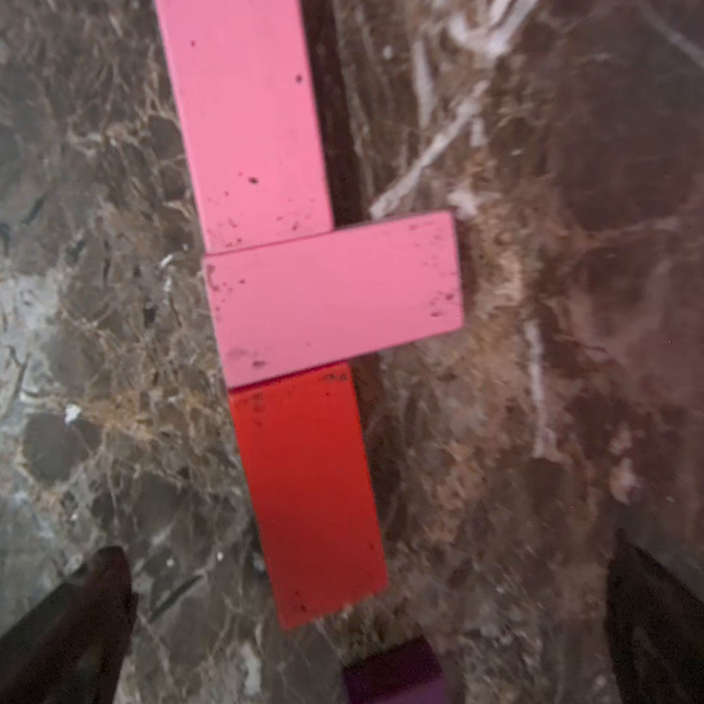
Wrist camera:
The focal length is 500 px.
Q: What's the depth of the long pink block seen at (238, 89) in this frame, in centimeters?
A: 10.7
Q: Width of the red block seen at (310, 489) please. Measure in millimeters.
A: 30
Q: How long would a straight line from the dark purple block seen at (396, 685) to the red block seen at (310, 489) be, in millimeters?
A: 67
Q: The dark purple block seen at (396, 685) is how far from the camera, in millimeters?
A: 145
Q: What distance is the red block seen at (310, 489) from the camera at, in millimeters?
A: 126
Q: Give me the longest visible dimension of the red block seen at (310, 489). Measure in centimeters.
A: 6.1
